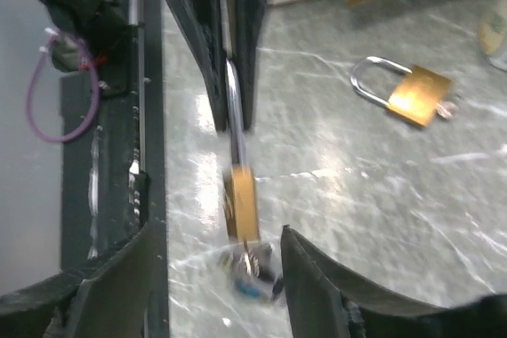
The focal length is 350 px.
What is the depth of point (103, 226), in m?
0.48
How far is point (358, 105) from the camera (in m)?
0.45
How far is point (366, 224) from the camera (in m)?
0.41
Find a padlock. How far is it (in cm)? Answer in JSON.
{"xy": [416, 100], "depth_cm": 41.7}
